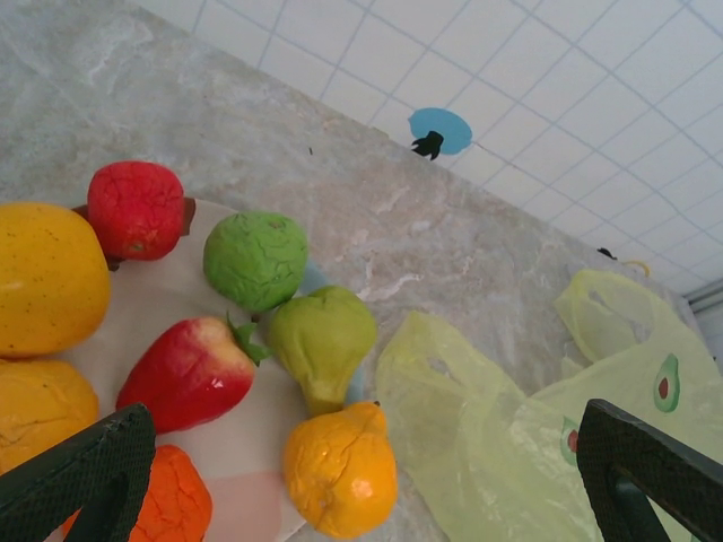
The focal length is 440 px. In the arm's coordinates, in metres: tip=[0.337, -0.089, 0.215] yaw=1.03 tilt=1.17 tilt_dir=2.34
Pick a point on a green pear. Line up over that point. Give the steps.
Green pear: pixel (322, 340)
Spot straight below the gripper: (191, 509)
Offset right in the picture ≈ 0.058 m
Offset up in the picture ≈ 0.098 m
Picture right, in the arm's axes = (cos(yaw), sin(yaw)) = (cos(1.03), sin(1.03)) = (0.515, 0.857)
Picture up, in the arm's axes = (-sin(yaw), cos(yaw)) = (-0.857, 0.515)
Move = offset right × picture right + offset up × picture up = 0.058 × (0.515, 0.857) + 0.098 × (-0.857, 0.515) = (-0.054, 0.100) m
Target = tip + move = (0.337, -0.089) + (-0.054, 0.100) = (0.283, 0.011) m
Distance to move = √((-0.054)² + 0.100²) = 0.114 m
Lined up to begin with (within 0.02 m)? 0.114 ≥ 0.02, so no
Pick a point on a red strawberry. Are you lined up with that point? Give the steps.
Red strawberry: pixel (186, 374)
Spot straight below the gripper: (191, 509)
Offset right in the picture ≈ -0.015 m
Offset up in the picture ≈ 0.064 m
Picture right, in the arm's axes = (cos(yaw), sin(yaw)) = (cos(1.03), sin(1.03)) = (0.515, 0.857)
Picture up, in the arm's axes = (-sin(yaw), cos(yaw)) = (-0.857, 0.515)
Move = offset right × picture right + offset up × picture up = -0.015 × (0.515, 0.857) + 0.064 × (-0.857, 0.515) = (-0.063, 0.020) m
Target = tip + move = (0.337, -0.089) + (-0.063, 0.020) = (0.274, -0.069) m
Distance to move = √((-0.063)² + 0.020²) = 0.066 m
Lined up (within 0.02 m)? 0.066 ≥ 0.02, so no
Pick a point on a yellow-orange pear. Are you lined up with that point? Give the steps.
Yellow-orange pear: pixel (340, 468)
Spot straight below the gripper: (191, 509)
Offset right in the picture ≈ 0.070 m
Offset up in the picture ≈ 0.023 m
Picture right, in the arm's axes = (cos(yaw), sin(yaw)) = (cos(1.03), sin(1.03)) = (0.515, 0.857)
Picture up, in the arm's axes = (-sin(yaw), cos(yaw)) = (-0.857, 0.515)
Move = offset right × picture right + offset up × picture up = 0.070 × (0.515, 0.857) + 0.023 × (-0.857, 0.515) = (0.016, 0.072) m
Target = tip + move = (0.337, -0.089) + (0.016, 0.072) = (0.353, -0.017) m
Distance to move = √(0.016² + 0.072²) = 0.074 m
Lined up (within 0.02 m)? 0.074 ≥ 0.02, so no
